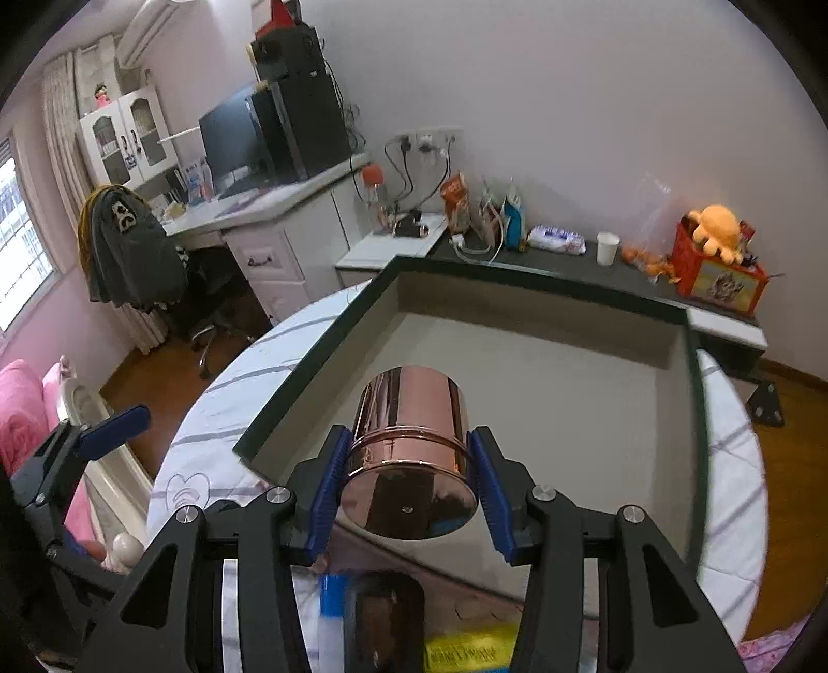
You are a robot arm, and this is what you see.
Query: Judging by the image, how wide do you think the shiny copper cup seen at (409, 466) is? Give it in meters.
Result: Somewhere near 0.039 meters.
